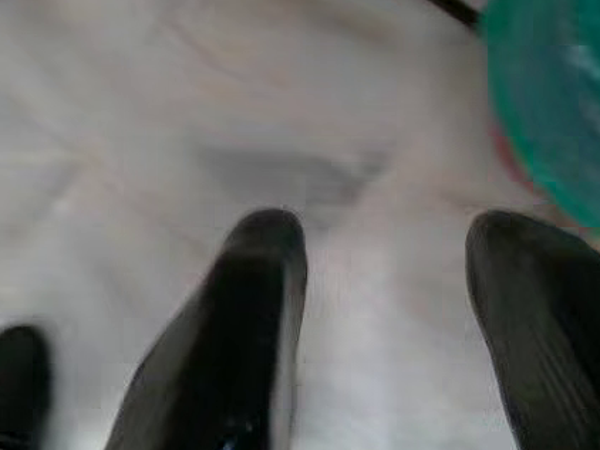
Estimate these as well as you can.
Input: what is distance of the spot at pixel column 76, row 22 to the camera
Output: 72.2 centimeters.
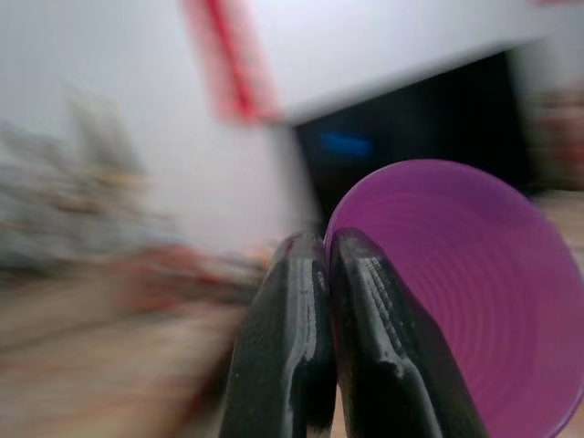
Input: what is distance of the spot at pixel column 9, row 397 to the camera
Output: 85.9 centimeters.
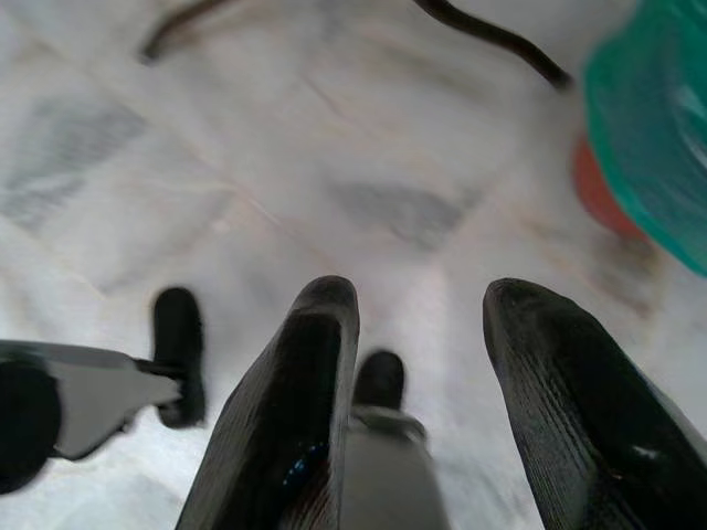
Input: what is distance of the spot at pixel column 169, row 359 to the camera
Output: 58.3 centimeters.
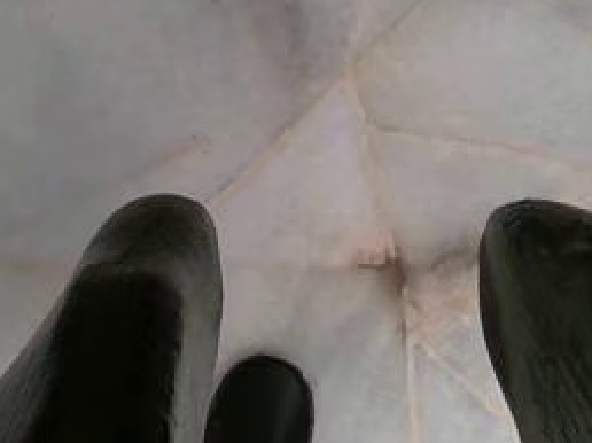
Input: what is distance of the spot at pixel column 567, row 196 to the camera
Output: 66.9 centimeters.
